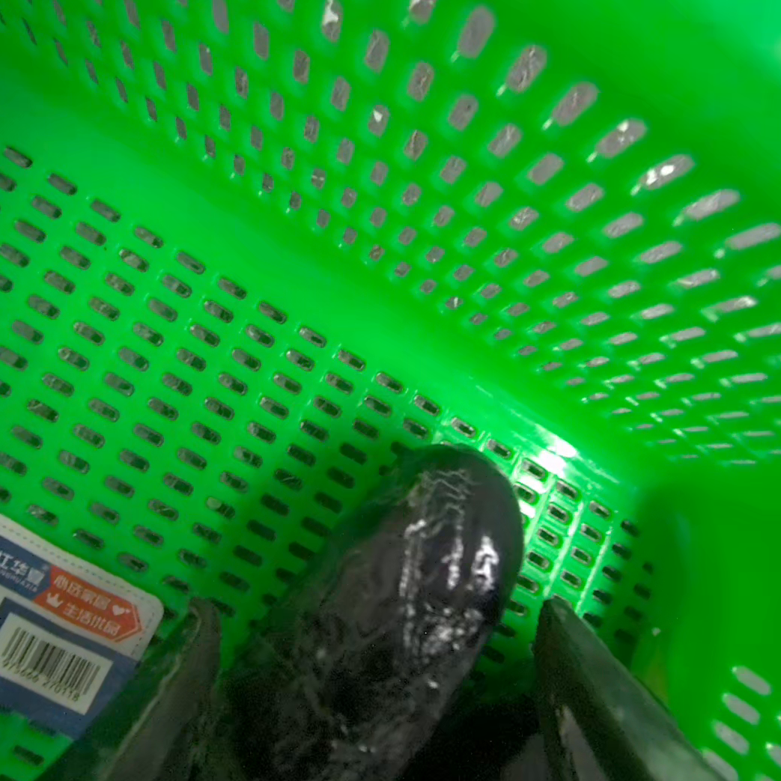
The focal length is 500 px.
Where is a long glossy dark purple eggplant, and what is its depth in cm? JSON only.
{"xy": [356, 660], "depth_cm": 9.3}
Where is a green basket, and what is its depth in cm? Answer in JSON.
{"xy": [132, 226], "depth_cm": 12.5}
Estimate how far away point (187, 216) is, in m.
0.126
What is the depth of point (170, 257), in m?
0.126
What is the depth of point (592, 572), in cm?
14.3
